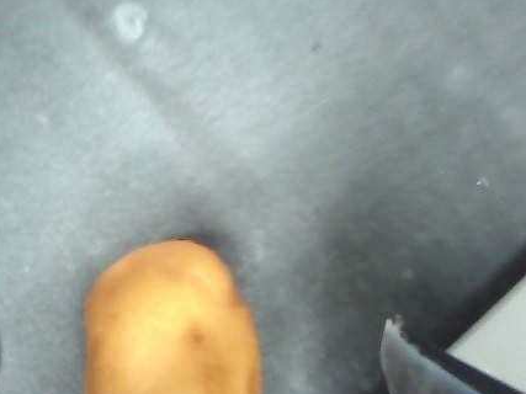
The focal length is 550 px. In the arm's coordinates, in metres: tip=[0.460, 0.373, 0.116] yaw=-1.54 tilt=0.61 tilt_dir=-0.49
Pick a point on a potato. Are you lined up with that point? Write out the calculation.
Potato: at (173, 387)
Going straight down, the gripper lands at: (157, 332)
Error right in the image ≈ 0.004 m
Error up in the image ≈ -0.015 m
Image right, in the arm's axes = (cos(yaw), sin(yaw)) = (cos(-1.54), sin(-1.54)) = (0.031, -1.000)
Image up, in the arm's axes = (-sin(yaw), cos(yaw)) = (1.000, 0.031)
Move = error right × image right + error up × image up = 0.004 × (0.031, -1.000) + (-0.015) × (1.000, 0.031) = (-0.015, -0.004) m
Goal = tip + move = (0.460, 0.373) + (-0.015, -0.004) = (0.445, 0.369) m
Distance to move = √((-0.015)² + (-0.004)²) = 0.016 m
Lined up (within 0.02 m)? 0.016 < 0.02, so yes
